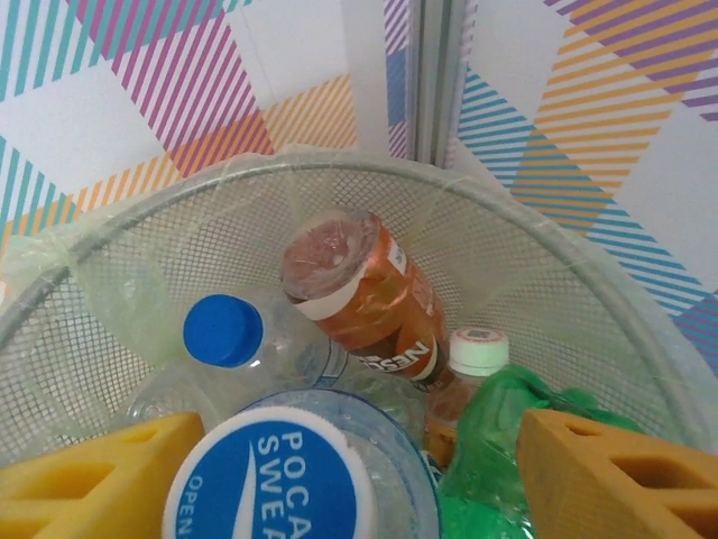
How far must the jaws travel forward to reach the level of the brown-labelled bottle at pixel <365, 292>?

9.1 centimetres

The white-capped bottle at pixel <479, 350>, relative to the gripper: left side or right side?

Right

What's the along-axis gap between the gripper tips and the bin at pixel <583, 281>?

7.4 centimetres

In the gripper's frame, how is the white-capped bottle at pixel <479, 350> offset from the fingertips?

Right by 5.9 centimetres; down by 5.6 centimetres; forward by 10.6 centimetres

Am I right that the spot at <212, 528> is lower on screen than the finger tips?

Yes

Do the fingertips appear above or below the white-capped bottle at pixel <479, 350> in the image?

Below

